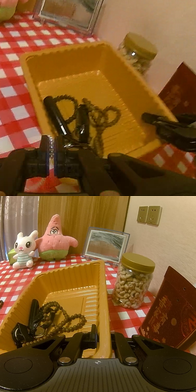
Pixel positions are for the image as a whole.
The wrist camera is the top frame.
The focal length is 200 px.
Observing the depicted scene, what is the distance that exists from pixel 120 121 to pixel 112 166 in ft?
0.938

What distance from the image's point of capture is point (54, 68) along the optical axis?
1.300ft

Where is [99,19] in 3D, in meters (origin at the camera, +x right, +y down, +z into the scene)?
(0.017, -0.296, 0.702)

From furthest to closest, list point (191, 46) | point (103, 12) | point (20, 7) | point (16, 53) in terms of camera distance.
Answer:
1. point (103, 12)
2. point (20, 7)
3. point (191, 46)
4. point (16, 53)

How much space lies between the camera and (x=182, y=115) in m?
0.312

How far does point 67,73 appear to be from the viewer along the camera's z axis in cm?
41.9

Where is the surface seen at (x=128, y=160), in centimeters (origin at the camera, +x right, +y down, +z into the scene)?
(1.6, 3.0, 9.2)

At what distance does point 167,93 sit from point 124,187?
0.386 m

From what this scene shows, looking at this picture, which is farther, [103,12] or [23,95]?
[103,12]

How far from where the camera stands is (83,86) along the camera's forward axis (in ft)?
1.361

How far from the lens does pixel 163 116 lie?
1.026 feet

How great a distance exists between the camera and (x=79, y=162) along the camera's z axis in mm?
95

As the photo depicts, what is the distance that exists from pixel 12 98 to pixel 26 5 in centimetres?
43.4

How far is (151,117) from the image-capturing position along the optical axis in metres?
0.330

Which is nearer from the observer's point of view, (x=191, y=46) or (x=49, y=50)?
(x=49, y=50)

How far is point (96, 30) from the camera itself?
0.727 metres

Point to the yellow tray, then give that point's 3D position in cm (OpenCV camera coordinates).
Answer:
[71, 49], at (-5.3, -10.0, 39.1)

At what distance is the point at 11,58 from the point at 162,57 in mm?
426
